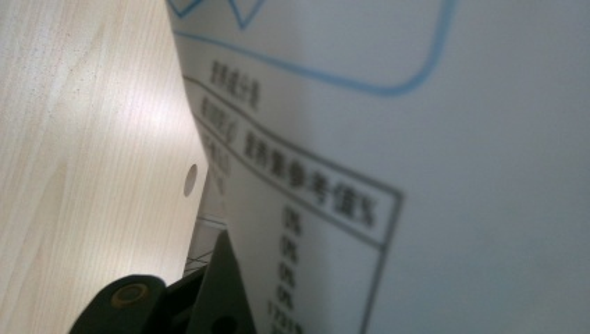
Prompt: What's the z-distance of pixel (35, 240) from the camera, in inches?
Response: about 6.3 in

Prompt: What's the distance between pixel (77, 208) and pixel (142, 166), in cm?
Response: about 7.8 cm

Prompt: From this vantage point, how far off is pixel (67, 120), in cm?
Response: about 16.5 cm

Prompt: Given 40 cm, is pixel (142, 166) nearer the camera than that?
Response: yes

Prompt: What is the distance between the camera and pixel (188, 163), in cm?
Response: about 37.8 cm

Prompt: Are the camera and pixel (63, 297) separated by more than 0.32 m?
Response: no

